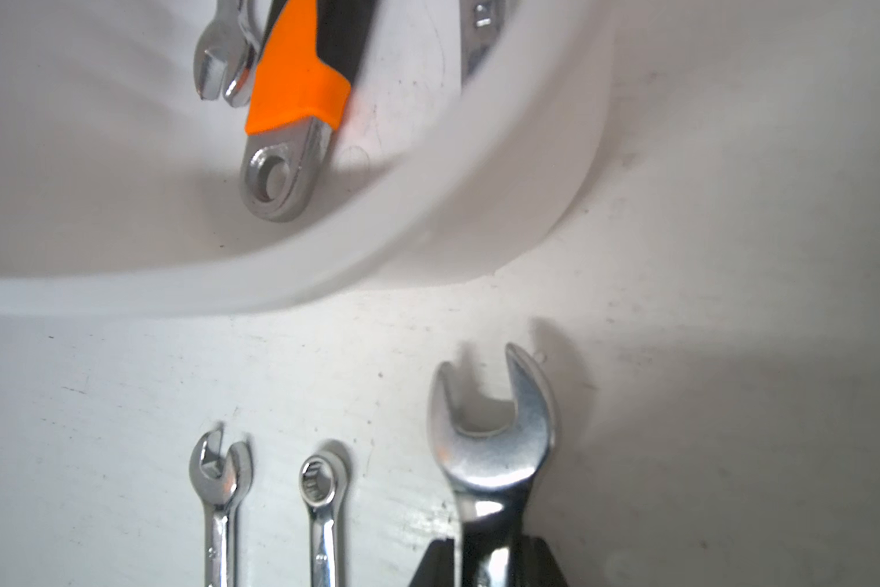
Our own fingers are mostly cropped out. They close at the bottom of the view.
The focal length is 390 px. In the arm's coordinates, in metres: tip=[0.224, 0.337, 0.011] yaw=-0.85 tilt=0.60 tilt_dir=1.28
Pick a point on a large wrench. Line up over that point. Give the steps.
Large wrench: at (492, 438)
Spot straight below the gripper: (481, 560)
Gap right in the image: about 0.004 m
Gap up in the image: about 0.029 m
Image right, in the arm's axes = (cos(yaw), sin(yaw)) = (cos(-0.85), sin(-0.85)) = (0.660, -0.751)
Image up, in the arm's axes = (-sin(yaw), cos(yaw)) = (0.751, 0.660)
Move = gap right * image right + gap up * image up = 0.004 * (0.660, -0.751) + 0.029 * (0.751, 0.660) = (0.024, 0.016) m
New position = tip + move = (0.224, 0.337) + (0.024, 0.016) = (0.248, 0.353) m
Length of the move = sqrt(0.024^2 + 0.016^2) = 0.029 m
Already lined up (within 0.02 m)? 0.029 >= 0.02, so no
